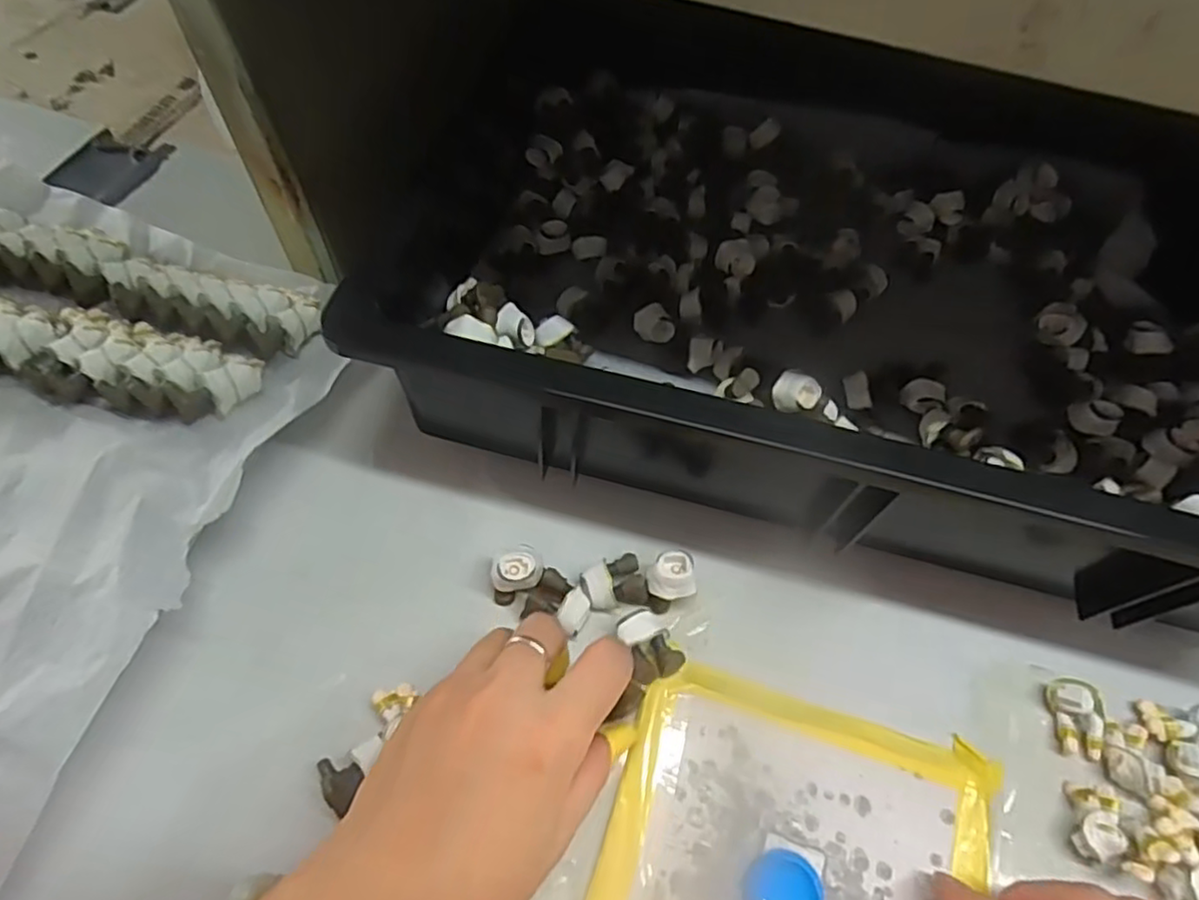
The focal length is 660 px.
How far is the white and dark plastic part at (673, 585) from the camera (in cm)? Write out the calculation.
Endpoints: (667, 550), (667, 611)
True size ≈ 2.8 cm
Apparent size = 611 − 550 = 61 px
Depth = focal length × true size / apparent size = 660 × 2.8 / 61 = 30.3 cm
